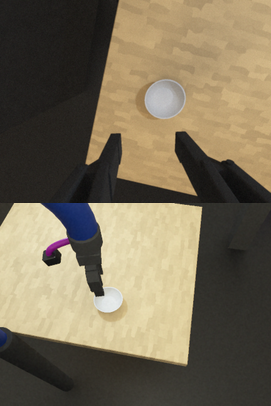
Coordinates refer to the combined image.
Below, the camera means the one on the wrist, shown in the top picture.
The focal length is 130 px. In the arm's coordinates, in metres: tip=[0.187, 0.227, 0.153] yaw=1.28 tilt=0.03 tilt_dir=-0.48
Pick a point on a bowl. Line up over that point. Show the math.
Bowl: at (165, 98)
Spot straight below the gripper: (141, 95)
Error right in the image ≈ 0.064 m
Error up in the image ≈ -0.011 m
Image right, in the arm's axes = (cos(yaw), sin(yaw)) = (cos(1.28), sin(1.28)) = (0.287, 0.958)
Image up, in the arm's axes = (-sin(yaw), cos(yaw)) = (-0.958, 0.287)
Move = error right × image right + error up × image up = 0.064 × (0.287, 0.958) + (-0.011) × (-0.958, 0.287) = (0.029, 0.058) m
Target = tip + move = (0.187, 0.227) + (0.029, 0.058) = (0.216, 0.285) m
Length of the move = √(0.029² + 0.058²) = 0.065 m
Lined up before moving (within 0.02 m)? 0.065 ≥ 0.02, so no
